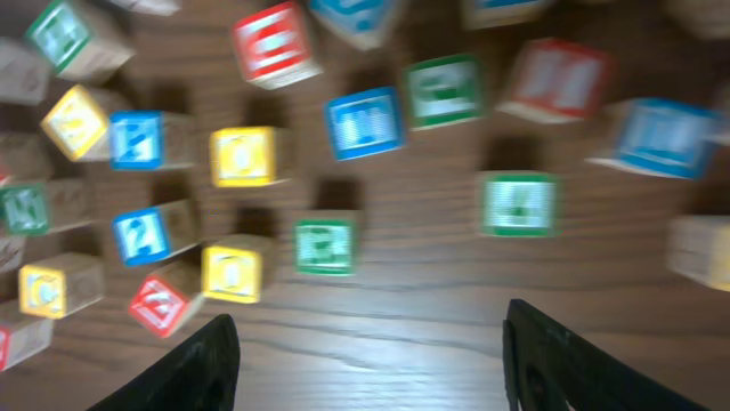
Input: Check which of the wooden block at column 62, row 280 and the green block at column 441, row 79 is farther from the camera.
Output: wooden block
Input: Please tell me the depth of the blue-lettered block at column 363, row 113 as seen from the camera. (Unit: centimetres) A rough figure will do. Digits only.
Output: 18
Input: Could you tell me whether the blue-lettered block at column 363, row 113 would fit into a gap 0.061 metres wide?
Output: Yes
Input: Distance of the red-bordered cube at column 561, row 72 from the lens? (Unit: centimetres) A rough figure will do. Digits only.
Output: 16
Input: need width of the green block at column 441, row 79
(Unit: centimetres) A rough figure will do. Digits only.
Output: 3
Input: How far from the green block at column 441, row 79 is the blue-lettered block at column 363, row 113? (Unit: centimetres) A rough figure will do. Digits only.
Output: 4
